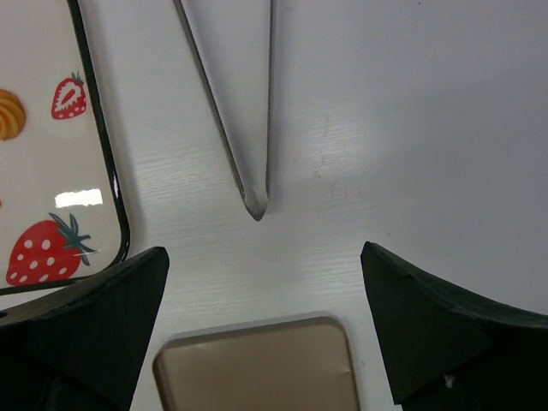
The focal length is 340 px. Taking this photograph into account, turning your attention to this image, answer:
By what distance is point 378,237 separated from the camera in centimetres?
29.6

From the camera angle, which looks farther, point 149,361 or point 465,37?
point 149,361

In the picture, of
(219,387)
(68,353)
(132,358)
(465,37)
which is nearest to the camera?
(68,353)

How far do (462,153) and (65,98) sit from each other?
338 mm

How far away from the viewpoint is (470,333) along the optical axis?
6.6 cm

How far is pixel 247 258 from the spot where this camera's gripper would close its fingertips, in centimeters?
15.8

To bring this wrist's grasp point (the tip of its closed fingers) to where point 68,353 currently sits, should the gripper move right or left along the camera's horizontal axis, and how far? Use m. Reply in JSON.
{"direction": "left", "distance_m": 0.043}

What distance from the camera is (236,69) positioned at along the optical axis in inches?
10.93

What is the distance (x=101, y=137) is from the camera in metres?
0.278

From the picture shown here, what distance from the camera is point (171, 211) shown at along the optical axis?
0.299 m

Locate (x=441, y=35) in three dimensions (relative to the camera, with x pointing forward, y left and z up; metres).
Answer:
(0.269, -0.133, 0.138)

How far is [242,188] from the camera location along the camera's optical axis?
29.4 centimetres

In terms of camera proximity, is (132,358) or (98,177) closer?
(132,358)

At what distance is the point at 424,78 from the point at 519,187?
0.407ft

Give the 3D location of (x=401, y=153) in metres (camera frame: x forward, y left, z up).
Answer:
(0.285, -0.106, 0.046)

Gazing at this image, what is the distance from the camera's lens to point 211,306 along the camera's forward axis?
313mm

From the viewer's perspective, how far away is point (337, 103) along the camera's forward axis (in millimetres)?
280

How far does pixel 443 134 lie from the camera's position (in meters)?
0.281

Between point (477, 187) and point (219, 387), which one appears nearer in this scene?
point (477, 187)

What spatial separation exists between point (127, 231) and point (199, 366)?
0.474ft

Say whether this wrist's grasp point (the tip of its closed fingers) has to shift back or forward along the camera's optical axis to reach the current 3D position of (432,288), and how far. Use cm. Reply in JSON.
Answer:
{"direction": "back", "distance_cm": 5.8}

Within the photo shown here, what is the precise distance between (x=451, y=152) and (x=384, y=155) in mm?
57

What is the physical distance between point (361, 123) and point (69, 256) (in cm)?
28.4

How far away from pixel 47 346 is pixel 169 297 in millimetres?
251

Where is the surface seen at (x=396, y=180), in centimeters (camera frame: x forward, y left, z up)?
(28.8, -10.3, 2.3)

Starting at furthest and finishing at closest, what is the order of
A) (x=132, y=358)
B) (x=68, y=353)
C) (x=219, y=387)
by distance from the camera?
(x=219, y=387) > (x=132, y=358) > (x=68, y=353)

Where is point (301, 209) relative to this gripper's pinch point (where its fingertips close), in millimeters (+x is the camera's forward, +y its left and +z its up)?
(146, -28, 18)
